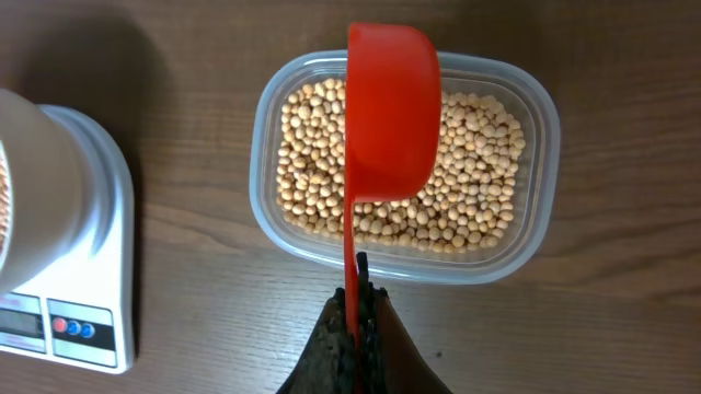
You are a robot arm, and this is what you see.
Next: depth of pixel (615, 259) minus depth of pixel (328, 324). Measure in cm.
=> 16.0 centimetres.
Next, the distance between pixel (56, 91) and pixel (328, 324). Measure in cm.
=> 37.0 centimetres.
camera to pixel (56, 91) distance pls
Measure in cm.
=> 31.4 centimetres.
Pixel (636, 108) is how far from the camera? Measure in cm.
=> 22.8 centimetres.
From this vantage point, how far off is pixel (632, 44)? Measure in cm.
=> 22.6 centimetres.
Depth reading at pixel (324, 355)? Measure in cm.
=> 6.4 centimetres.
